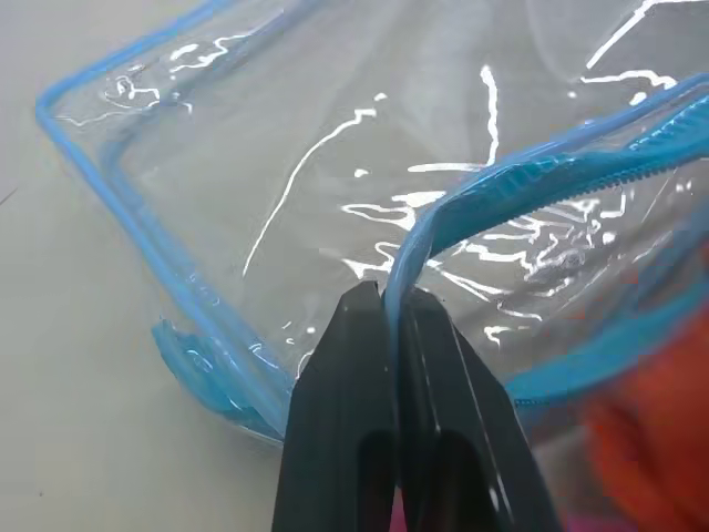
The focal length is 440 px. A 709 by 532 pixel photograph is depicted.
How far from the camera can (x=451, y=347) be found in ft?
0.23

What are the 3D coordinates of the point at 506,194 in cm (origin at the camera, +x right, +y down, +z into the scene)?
(3.1, -1.5, 8.8)

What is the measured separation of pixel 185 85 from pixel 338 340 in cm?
15.9

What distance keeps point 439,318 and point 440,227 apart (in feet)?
0.07

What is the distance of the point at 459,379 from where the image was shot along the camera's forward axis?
0.211 feet

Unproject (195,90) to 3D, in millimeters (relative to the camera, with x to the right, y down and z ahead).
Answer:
(-66, -74, 180)

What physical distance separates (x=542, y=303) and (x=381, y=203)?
6.0 centimetres

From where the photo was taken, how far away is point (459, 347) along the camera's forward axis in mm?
69

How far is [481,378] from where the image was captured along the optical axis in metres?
0.07

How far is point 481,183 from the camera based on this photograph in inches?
3.46

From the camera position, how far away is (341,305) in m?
0.07

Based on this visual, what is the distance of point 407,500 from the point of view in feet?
0.21

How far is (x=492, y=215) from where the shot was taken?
0.296 feet

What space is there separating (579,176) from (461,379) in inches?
2.12

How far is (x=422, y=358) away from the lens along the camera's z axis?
0.221 feet

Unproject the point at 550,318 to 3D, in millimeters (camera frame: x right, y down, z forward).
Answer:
(57, 15, 127)
